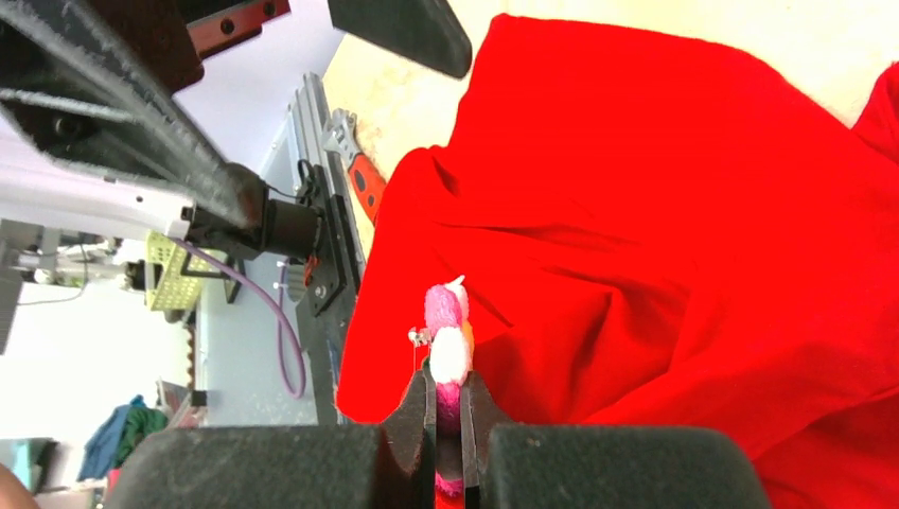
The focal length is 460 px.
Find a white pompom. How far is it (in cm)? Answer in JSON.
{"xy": [451, 354], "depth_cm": 12.9}
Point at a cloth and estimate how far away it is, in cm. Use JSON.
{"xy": [656, 209], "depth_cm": 24.1}
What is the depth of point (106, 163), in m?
0.137
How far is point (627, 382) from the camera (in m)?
0.221
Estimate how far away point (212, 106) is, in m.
0.695
